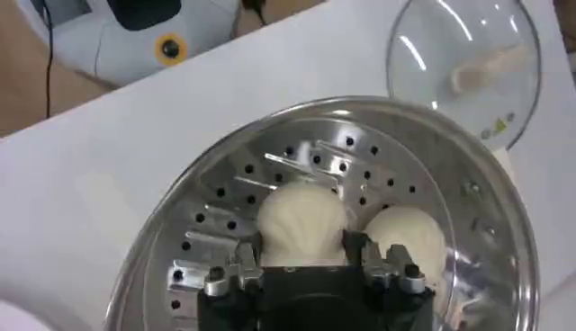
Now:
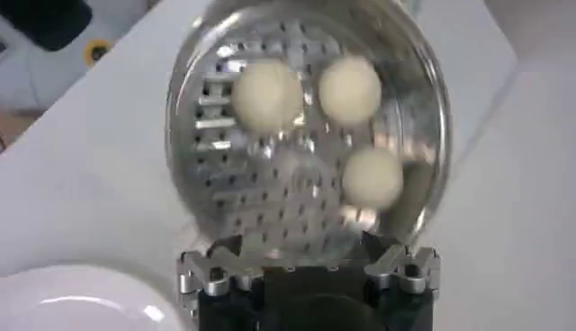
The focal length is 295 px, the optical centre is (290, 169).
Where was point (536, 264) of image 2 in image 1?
out of view
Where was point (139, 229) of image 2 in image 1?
[98, 280]
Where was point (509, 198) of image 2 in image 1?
out of view
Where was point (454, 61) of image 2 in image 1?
[535, 217]
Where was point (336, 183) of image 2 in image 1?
out of view
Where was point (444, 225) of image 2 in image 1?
out of view
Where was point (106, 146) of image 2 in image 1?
[104, 175]
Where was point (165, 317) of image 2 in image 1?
out of view
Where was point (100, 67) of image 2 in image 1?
[137, 89]
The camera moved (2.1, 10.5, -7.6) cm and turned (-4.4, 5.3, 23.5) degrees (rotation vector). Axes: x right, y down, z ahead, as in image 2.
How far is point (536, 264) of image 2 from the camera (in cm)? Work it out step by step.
Same point in image 1: out of view, so can't triangulate
Depth by eye ≈ 68.5 cm
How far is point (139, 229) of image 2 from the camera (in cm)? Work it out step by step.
Same point in image 1: (98, 280)
Lens distortion: small
With the camera's turn undone = (98, 280) rotated by (4.4, -5.3, -23.5) degrees = (124, 334)
Shift in y = 334 − 229 = 105 px
Pixels from centre = 334 − 169 = 165 px
Depth = (focal length × move down − pixels from centre × move ahead) / shift = (295 × 10.5 − 165 × (-7.6)) / 105 = (3097.5 − (-1254)) / 105 = 4351.5 / 105 = 41.4 cm
